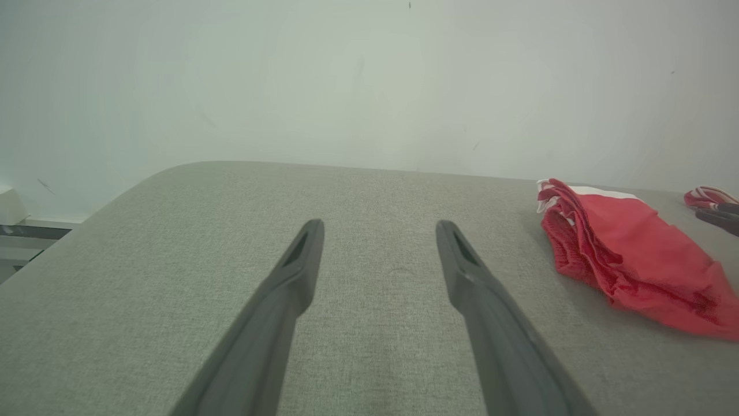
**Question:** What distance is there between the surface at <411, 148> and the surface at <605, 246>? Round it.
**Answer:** The distance is about 45 centimetres.

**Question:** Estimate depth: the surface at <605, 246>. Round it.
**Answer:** 22 centimetres.

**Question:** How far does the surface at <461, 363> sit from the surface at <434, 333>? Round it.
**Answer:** 3 centimetres or so.

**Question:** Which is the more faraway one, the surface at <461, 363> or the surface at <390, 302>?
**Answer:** I think the surface at <390, 302>.

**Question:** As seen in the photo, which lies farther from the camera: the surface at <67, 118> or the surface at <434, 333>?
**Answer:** The surface at <67, 118> is further away.

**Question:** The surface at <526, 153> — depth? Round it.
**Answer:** It's about 63 centimetres away.

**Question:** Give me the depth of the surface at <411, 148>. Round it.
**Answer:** 62 centimetres.

